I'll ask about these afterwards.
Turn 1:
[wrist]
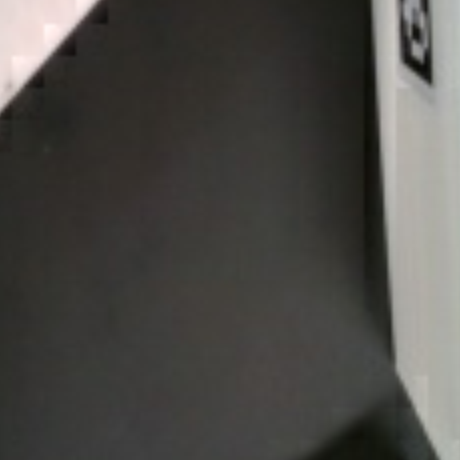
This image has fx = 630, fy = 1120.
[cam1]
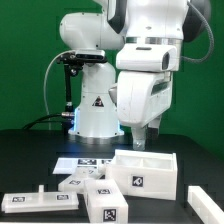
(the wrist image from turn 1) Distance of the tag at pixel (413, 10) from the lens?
168 millimeters
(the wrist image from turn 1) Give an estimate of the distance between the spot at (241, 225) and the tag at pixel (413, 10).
64 millimeters
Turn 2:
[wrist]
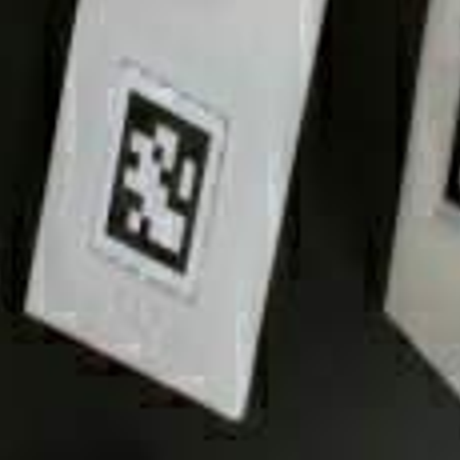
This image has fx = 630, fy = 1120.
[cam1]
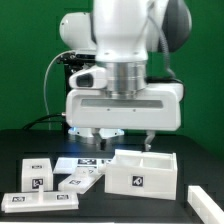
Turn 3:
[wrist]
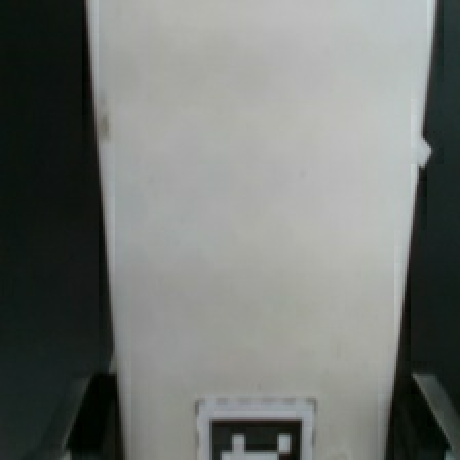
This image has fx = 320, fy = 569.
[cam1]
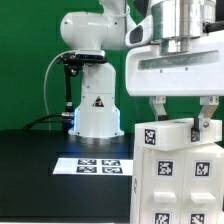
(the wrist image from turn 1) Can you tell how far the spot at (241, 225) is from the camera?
203 millimeters
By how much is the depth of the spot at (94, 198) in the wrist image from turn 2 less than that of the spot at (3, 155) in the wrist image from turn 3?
59 millimeters
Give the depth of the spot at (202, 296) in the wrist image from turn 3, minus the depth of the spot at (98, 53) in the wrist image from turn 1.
-117 millimeters
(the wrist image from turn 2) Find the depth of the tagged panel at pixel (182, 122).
142 millimeters
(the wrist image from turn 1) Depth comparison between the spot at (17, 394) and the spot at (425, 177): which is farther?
The spot at (17, 394)
